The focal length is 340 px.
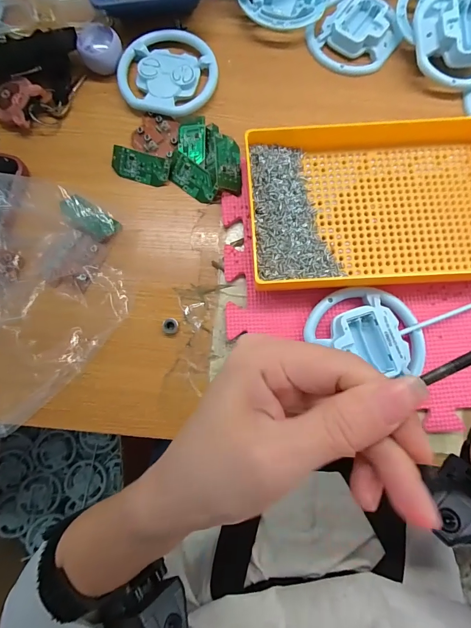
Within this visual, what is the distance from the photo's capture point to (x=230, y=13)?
1.262 feet

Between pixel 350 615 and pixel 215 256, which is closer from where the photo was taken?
pixel 350 615

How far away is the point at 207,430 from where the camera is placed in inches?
5.56

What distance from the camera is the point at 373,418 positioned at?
118 millimetres

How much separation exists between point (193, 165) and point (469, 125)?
0.266m

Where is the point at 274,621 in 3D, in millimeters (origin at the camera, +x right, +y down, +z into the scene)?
(28, 225, 255)

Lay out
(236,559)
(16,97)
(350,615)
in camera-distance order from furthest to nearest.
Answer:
(16,97), (236,559), (350,615)

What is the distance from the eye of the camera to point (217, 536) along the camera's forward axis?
0.312 meters

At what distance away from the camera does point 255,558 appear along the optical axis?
289 mm

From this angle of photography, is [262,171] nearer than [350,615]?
No

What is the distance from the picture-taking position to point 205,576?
1.001 feet

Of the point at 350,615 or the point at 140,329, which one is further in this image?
the point at 140,329

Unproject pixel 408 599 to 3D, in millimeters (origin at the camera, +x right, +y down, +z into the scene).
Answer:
(109, 179, 219)

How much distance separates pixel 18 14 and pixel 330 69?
1.140ft

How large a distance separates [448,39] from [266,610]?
1.756 feet

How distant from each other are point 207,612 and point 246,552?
1.96 inches

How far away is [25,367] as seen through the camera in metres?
0.300

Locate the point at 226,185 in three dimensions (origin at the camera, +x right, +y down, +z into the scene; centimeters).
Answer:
(-0.9, -12.5, 32.8)

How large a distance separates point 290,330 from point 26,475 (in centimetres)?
88.4

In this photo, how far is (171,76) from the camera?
13.82 inches

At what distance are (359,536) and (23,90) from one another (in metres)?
0.531

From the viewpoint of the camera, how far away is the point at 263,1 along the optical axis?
374 mm

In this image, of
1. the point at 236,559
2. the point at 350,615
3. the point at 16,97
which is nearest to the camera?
the point at 350,615
